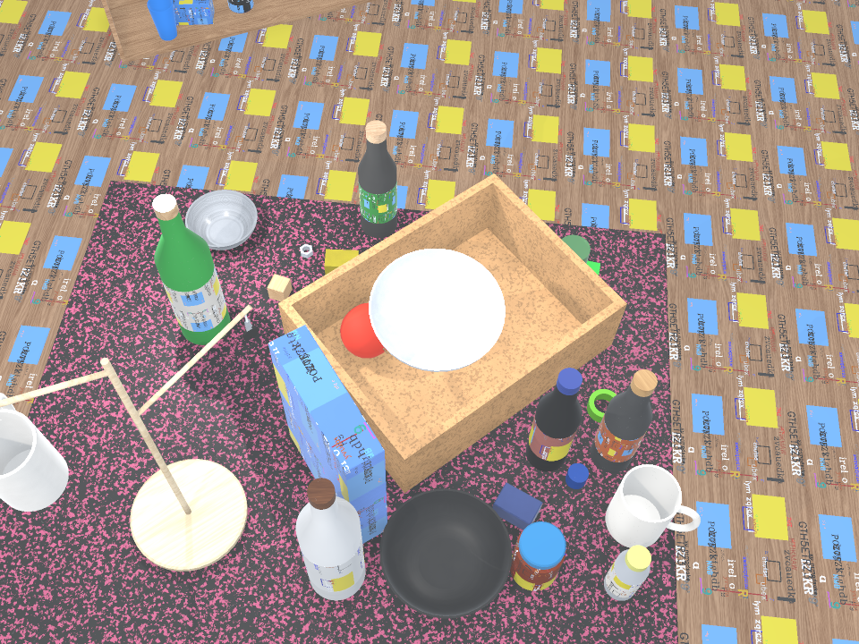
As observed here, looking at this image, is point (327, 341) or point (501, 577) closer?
point (501, 577)

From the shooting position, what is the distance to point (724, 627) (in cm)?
195.5

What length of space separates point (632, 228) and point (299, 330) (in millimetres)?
1496

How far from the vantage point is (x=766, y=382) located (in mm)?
2250

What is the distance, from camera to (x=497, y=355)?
4.800 ft

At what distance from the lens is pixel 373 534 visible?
1.30 metres

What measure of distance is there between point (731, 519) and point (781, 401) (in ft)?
1.08

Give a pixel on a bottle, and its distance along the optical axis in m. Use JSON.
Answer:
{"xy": [331, 542], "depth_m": 1.096}

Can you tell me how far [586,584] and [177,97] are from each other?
1919 millimetres

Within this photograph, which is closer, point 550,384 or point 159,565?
point 159,565

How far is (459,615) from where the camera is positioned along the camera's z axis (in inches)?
47.59

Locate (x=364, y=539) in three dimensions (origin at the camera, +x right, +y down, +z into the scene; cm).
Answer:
(-8.8, 29.6, 130.0)

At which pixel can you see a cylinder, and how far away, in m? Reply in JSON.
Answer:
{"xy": [576, 476], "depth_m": 1.341}

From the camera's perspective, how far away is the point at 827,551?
2.04m

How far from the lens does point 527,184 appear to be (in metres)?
2.54

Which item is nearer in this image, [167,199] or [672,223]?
[167,199]

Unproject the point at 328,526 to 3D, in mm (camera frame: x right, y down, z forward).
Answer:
(-113, 230, 1080)

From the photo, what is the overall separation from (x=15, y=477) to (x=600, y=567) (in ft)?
2.52

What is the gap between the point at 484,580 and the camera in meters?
1.27
